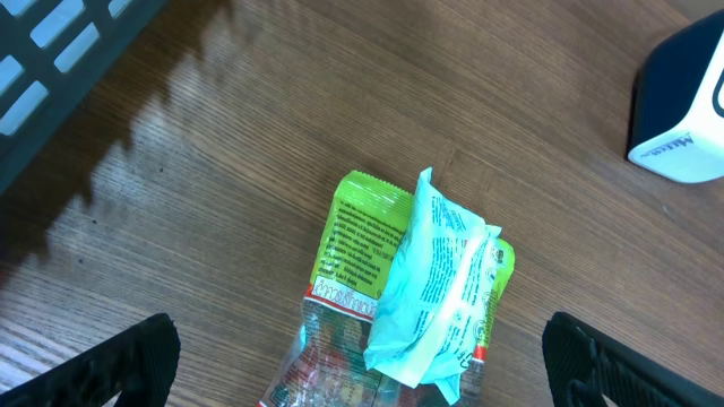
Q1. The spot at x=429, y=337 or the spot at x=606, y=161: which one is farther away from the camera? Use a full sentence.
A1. Checking the spot at x=429, y=337 against the spot at x=606, y=161, the farther from the camera turns out to be the spot at x=606, y=161.

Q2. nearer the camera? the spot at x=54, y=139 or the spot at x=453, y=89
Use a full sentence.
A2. Weighing the spot at x=54, y=139 against the spot at x=453, y=89 for camera distance, the nearer is the spot at x=54, y=139.

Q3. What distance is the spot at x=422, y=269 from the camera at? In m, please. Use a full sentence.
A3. The photo places the spot at x=422, y=269 at a depth of 0.206 m.

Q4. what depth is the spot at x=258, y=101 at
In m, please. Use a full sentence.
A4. The spot at x=258, y=101 lies at roughly 0.242 m from the camera.

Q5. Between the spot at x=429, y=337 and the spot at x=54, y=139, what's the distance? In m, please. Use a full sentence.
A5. The Euclidean distance from the spot at x=429, y=337 to the spot at x=54, y=139 measures 0.234 m.

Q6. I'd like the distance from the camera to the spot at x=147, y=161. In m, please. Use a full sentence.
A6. Measured from the camera, the spot at x=147, y=161 is 0.216 m away.

